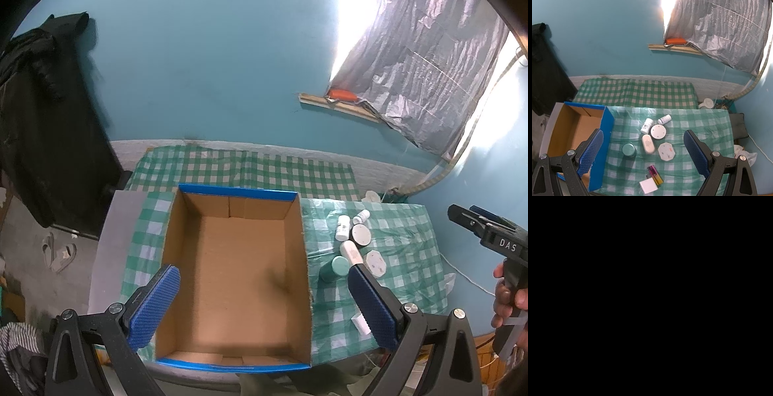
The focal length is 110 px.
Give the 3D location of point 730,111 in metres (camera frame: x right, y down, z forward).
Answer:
(1.022, 0.158, 1.148)

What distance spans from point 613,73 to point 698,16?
35.19 inches

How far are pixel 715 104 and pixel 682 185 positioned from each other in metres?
1.076

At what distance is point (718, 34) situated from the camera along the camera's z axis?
598mm

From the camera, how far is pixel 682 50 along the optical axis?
28.15 inches

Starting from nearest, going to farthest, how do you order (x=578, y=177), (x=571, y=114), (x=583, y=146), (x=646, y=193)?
(x=578, y=177) → (x=583, y=146) → (x=646, y=193) → (x=571, y=114)

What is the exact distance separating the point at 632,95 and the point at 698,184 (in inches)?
31.46

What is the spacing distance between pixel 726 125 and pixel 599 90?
3.448ft

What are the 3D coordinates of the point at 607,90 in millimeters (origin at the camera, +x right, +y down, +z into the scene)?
(-427, -77, 979)

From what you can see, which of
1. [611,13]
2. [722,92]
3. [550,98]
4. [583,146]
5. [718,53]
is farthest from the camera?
[722,92]

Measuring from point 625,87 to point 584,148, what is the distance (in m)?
0.923

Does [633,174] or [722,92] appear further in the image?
[722,92]

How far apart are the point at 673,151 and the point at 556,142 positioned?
0.473m

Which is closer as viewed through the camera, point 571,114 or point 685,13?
point 571,114

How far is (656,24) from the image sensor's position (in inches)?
23.64

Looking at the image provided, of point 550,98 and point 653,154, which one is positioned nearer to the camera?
point 653,154

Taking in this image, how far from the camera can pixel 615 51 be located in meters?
0.791

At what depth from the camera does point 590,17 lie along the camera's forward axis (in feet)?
1.701

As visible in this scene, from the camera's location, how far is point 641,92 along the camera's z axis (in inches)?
37.07

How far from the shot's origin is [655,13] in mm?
539

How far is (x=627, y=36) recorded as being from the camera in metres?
0.679

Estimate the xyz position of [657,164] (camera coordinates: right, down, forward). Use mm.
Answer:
(23, 240, 340)

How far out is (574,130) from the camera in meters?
0.395
